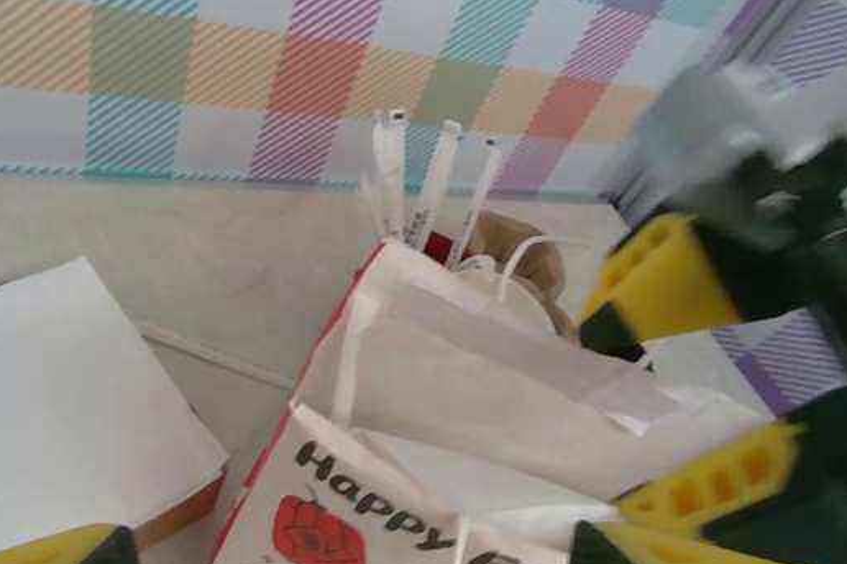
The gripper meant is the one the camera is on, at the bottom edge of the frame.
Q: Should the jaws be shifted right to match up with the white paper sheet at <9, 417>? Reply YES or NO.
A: NO
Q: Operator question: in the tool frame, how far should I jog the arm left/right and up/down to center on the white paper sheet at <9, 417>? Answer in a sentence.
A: Move the gripper 0.210 metres to the left and 0.159 metres down.
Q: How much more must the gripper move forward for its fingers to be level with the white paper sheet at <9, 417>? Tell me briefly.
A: Around 0.260 metres to go.
